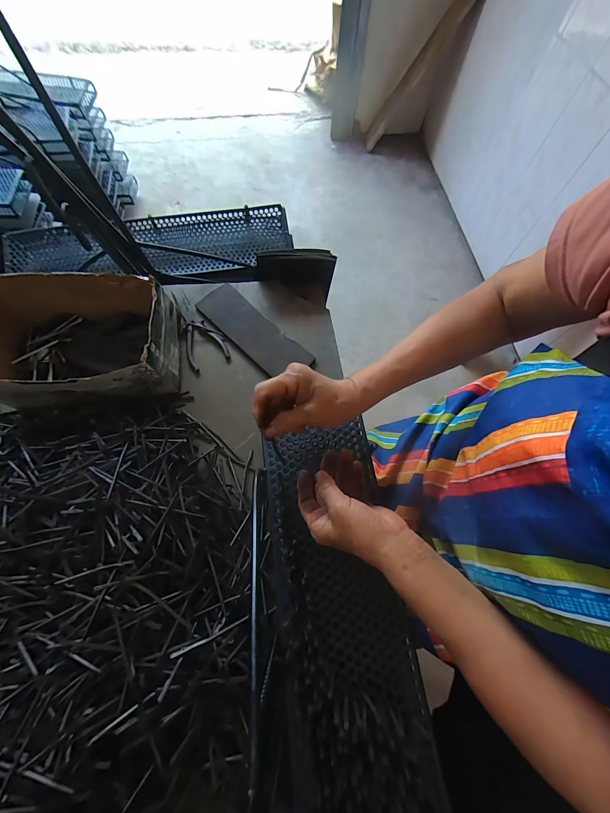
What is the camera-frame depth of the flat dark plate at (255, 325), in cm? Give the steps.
Opposite edges: (217, 287), (310, 366)
True span parallel to the image plane ≈ 22.9 cm
Span in the image = √((310 − 217)² + (366 − 287)²) = 122 px
Focal length ≈ 300 px
Distance = focal length × true span ÷ span in the image = 300 × 22.9 ÷ 122 = 56.3 cm
